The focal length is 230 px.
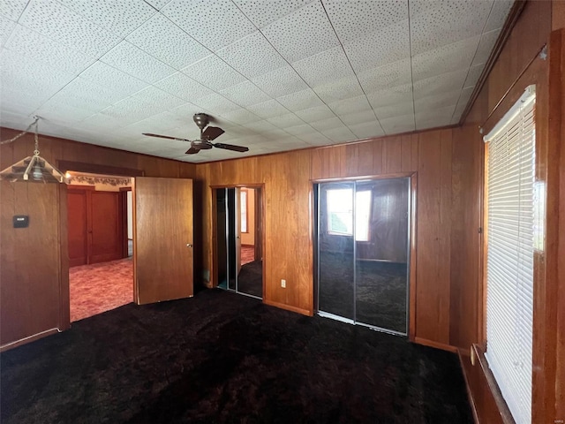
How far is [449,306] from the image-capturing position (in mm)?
2521

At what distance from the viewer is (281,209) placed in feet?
12.0

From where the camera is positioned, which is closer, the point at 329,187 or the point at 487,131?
the point at 487,131

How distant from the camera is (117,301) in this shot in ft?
12.5

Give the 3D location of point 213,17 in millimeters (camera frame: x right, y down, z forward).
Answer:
(-320, -899, 1051)

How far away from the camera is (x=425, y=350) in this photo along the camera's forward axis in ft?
8.30

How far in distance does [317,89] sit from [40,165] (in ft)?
9.08

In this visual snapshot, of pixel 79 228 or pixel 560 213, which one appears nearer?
pixel 560 213

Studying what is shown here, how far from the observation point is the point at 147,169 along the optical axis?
3904 millimetres

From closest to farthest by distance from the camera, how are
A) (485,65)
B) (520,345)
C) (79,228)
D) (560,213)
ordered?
(560,213), (520,345), (485,65), (79,228)

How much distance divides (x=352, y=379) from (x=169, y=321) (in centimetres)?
250

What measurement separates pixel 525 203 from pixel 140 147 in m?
4.13

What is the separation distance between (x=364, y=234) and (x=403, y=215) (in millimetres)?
954

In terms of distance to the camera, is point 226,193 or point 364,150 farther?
point 226,193

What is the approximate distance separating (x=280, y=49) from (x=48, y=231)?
11.5 ft

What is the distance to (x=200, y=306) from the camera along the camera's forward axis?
3.69 metres

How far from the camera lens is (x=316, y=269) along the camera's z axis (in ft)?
11.4

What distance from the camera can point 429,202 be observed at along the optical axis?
258 centimetres

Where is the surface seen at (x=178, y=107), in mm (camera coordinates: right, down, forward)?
(-925, -933, 2029)

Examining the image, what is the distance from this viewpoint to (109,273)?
535 centimetres

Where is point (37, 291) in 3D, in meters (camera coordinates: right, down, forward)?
(-2.99, 0.97, 2.77)

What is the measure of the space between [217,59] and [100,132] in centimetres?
223

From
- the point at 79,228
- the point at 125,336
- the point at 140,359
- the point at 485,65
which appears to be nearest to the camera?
the point at 485,65
